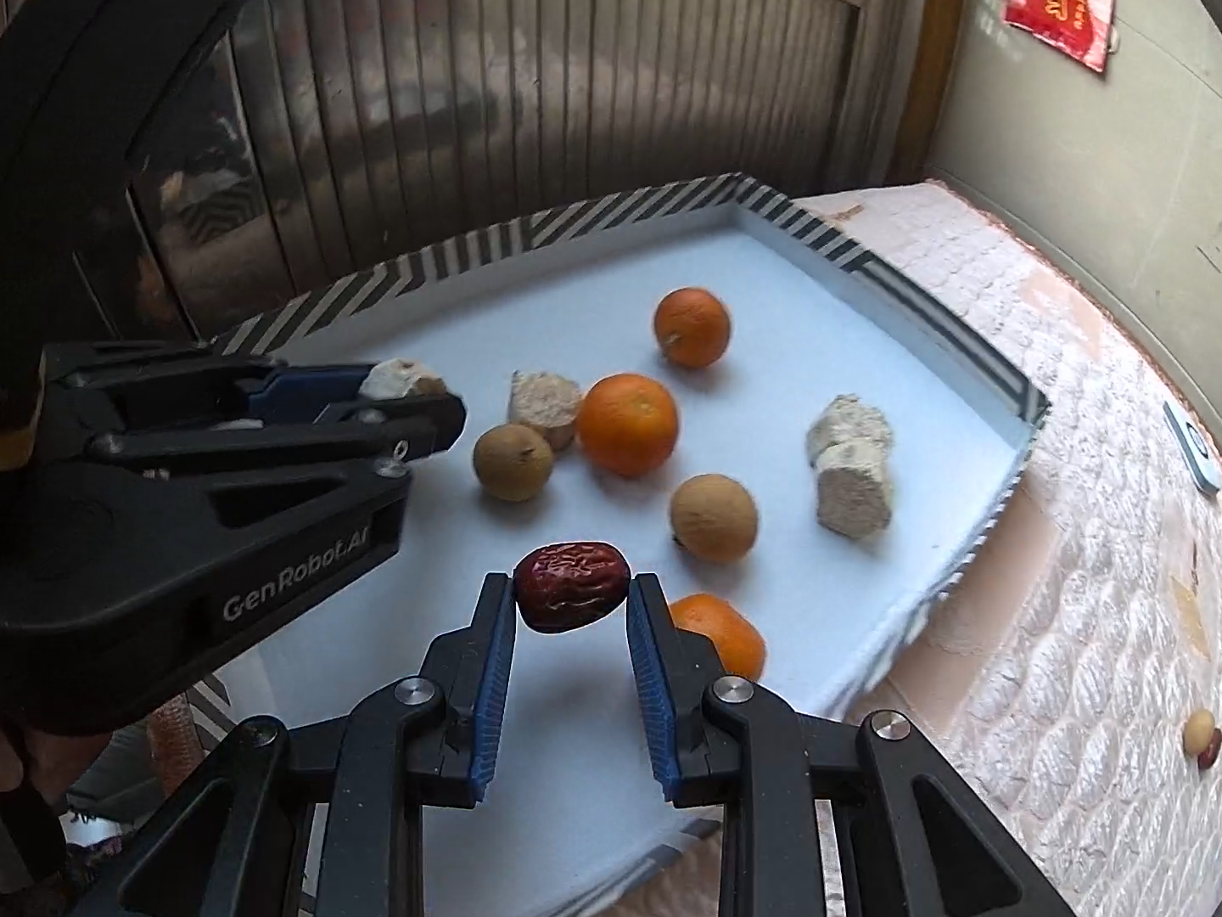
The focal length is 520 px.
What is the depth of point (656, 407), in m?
0.162
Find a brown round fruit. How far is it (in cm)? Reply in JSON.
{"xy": [714, 516], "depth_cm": 14.4}
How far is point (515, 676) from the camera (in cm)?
13.7
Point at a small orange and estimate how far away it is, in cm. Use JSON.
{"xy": [630, 417], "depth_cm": 16.1}
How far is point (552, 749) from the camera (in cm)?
12.5
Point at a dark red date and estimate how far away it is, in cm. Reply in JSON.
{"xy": [568, 585], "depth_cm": 11.4}
